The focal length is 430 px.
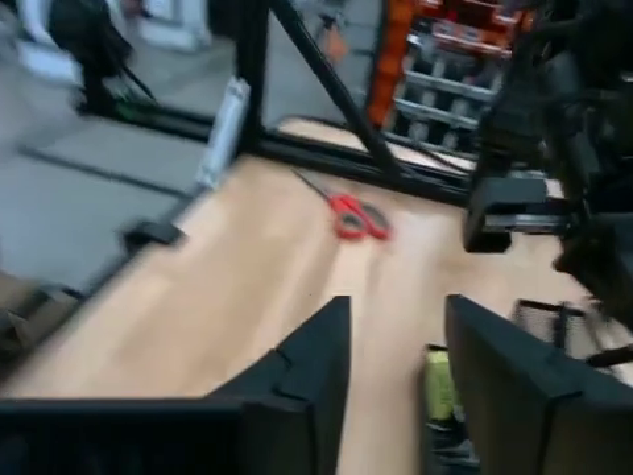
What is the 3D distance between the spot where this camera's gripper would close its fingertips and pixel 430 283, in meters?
0.366

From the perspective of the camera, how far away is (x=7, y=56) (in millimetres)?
3217

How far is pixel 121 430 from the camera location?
0.121 ft

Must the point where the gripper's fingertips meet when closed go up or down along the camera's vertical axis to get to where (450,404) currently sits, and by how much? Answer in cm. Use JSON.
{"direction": "down", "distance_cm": 10.4}

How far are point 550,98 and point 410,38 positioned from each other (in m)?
2.074

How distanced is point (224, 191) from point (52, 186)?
5.724 feet

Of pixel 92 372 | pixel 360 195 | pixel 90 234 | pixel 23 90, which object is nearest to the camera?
pixel 92 372

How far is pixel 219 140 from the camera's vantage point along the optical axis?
0.575 metres

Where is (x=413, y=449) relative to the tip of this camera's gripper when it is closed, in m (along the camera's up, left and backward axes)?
(-0.134, -0.050, -0.195)

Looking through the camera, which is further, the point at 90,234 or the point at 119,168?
the point at 119,168

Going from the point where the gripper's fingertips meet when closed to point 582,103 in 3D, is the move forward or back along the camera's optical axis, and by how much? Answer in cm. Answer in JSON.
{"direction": "forward", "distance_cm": 13.1}

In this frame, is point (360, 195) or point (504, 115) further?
point (360, 195)

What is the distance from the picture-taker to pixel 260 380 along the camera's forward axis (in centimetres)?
6.6

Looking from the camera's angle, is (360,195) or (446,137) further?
(446,137)

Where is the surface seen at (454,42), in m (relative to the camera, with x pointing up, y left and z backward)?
(0.896, -0.636, -1.916)

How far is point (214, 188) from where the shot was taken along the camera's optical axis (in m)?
0.561

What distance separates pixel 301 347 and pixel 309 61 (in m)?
0.539

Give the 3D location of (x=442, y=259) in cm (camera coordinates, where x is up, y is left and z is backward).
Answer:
(-2.6, -15.0, -49.6)

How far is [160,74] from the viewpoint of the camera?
3.205 metres

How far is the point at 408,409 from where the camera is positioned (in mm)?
329

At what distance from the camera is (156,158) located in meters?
2.289

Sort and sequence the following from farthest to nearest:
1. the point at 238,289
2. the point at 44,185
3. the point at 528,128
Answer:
the point at 44,185
the point at 528,128
the point at 238,289

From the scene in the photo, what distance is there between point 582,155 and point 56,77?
11.504 feet

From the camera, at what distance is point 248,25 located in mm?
546

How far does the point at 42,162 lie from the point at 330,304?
7.915 ft

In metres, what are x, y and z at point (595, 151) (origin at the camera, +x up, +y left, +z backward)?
(0.048, -0.156, -0.224)

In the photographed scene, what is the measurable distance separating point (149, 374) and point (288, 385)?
306 mm
